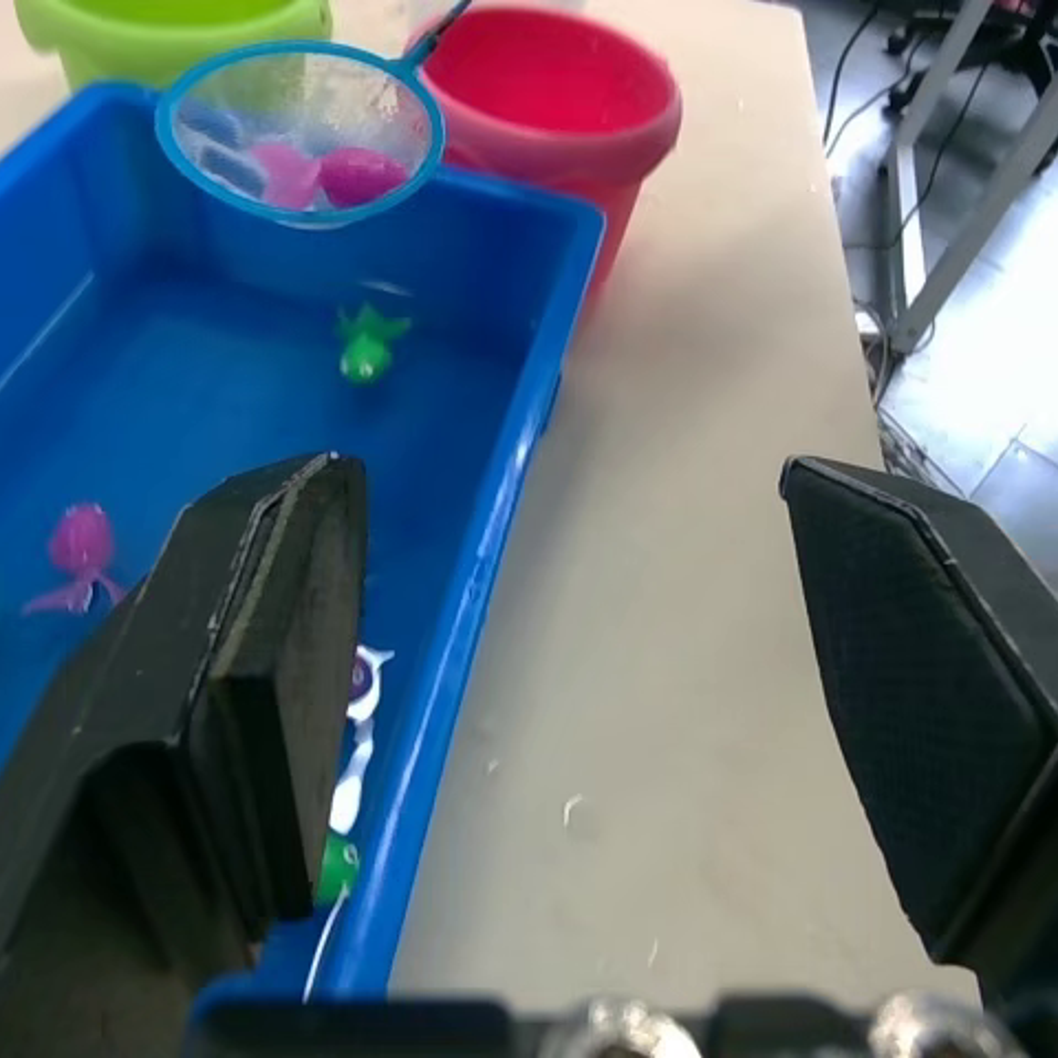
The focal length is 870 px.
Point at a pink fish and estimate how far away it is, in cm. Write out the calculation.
Pixel: (80, 545)
Edges: (72, 508), (72, 611)
Size in pixels = 611 - 508 = 103 px
Real size: about 3.2 cm
Distance from the camera = focal length * real size / size in pixels = 870 * 3.2 / 103 = 27.0 cm
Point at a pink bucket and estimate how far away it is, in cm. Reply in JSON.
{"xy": [560, 104], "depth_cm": 37.7}
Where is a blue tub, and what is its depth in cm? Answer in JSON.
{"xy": [91, 331], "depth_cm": 31.3}
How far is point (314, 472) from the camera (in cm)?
7.6
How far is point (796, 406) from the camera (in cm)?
39.5
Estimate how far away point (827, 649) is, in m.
0.086
